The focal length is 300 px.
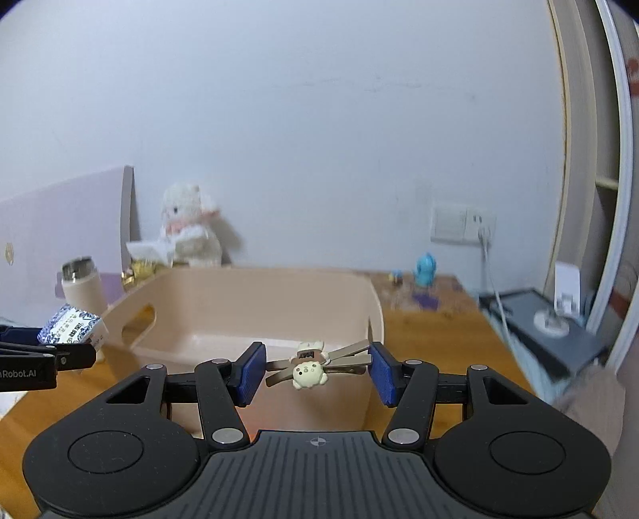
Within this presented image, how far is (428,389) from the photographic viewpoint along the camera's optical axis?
0.078 m

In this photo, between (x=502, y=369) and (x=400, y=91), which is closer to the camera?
(x=502, y=369)

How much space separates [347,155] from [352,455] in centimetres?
62.5

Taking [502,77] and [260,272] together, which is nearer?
[260,272]

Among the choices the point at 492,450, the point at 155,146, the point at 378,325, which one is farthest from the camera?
the point at 155,146

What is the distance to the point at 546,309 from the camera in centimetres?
55.5

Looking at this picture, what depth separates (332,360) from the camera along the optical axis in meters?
0.131

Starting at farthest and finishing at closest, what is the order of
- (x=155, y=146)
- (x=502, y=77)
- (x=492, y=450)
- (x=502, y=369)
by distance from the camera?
(x=155, y=146) > (x=502, y=77) > (x=502, y=369) > (x=492, y=450)

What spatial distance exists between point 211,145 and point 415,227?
505 mm

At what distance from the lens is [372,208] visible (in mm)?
637

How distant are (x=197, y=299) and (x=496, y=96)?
74.0 centimetres

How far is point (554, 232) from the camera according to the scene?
604 millimetres

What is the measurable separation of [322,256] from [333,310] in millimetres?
319

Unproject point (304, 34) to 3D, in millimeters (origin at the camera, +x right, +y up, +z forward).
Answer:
(-34, 540, 490)

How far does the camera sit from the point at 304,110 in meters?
0.565

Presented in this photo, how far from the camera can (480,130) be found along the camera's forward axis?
54.0 cm

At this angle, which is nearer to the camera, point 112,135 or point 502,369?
point 502,369

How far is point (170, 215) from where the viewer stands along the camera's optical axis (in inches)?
22.41

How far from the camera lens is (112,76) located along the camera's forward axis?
0.527 m

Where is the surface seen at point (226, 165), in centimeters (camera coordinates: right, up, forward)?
(-21.3, 26.0, 62.3)

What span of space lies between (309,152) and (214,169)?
224 millimetres

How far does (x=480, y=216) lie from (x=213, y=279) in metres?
0.587

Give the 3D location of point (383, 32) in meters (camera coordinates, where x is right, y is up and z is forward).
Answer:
(0.139, 0.540, 0.474)
